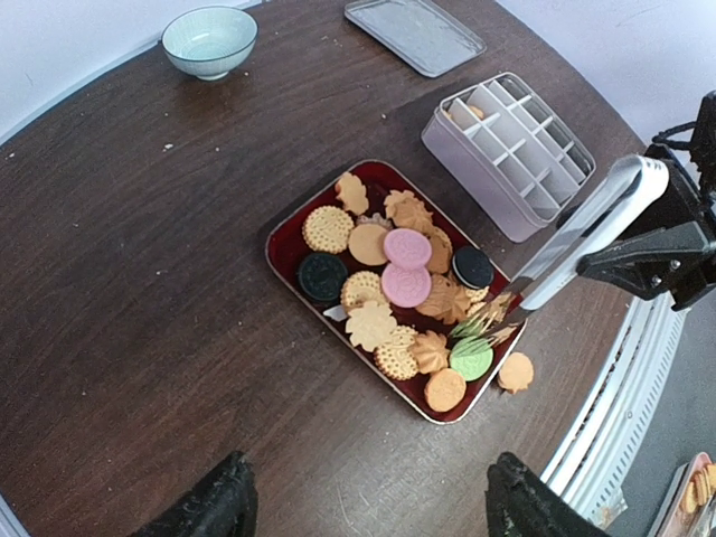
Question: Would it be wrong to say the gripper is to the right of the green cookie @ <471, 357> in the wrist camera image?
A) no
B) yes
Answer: B) yes

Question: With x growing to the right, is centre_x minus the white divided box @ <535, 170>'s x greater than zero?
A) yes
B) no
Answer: B) no

